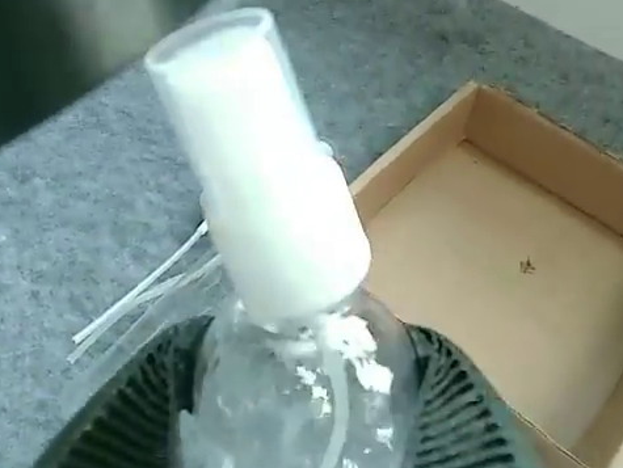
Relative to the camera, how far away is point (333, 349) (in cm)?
10.6

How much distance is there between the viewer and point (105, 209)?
0.991 feet

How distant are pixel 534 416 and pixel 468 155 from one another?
153mm

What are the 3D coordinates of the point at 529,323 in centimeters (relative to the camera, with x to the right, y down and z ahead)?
(10.5, 4.3, 28.5)

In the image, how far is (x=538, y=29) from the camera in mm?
434

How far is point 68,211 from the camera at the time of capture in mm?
299

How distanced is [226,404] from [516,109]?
0.881 feet

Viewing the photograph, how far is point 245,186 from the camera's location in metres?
0.091

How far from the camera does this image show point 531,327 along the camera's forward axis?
0.284 meters

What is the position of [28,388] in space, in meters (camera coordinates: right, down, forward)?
(-0.116, 0.063, 0.246)

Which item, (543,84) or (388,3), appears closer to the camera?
(543,84)

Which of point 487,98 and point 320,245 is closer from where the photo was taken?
point 320,245

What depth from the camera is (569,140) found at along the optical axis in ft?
1.032

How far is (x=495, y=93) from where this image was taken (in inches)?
12.82

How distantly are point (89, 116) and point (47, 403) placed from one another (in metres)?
0.167

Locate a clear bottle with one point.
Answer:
(306, 408)

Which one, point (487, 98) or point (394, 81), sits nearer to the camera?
point (487, 98)

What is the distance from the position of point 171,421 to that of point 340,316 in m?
0.033
